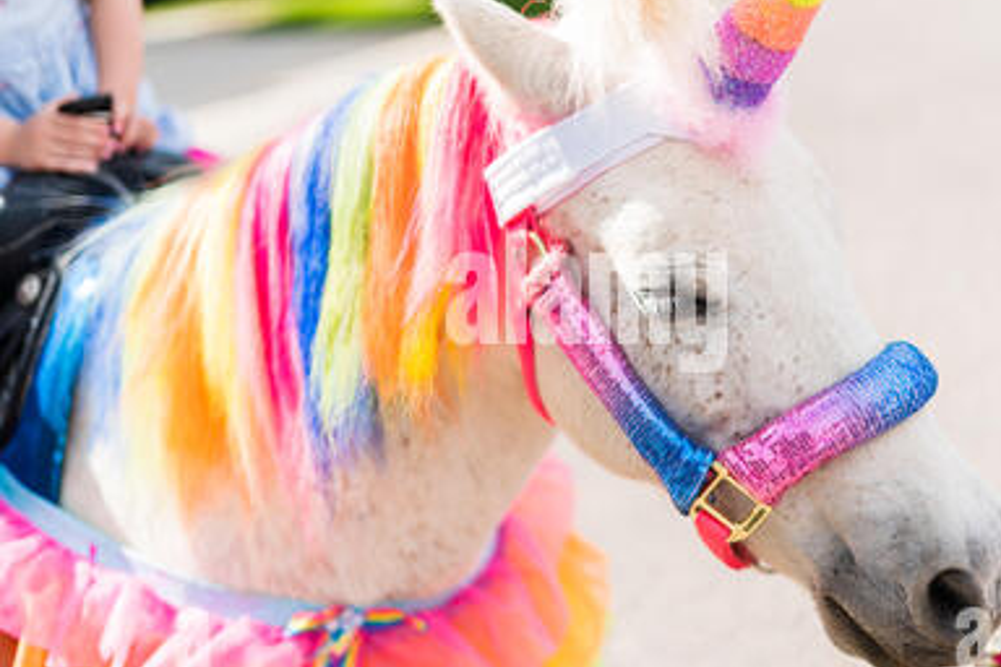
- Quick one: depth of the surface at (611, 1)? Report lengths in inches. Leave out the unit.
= 45.3
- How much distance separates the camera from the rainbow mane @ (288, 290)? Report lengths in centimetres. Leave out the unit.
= 127.4
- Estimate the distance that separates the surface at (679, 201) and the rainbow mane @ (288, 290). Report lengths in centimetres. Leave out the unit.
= 32.0
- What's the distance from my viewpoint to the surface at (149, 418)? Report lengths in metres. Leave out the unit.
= 1.329
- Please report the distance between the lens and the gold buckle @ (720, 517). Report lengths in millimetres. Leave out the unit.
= 1181
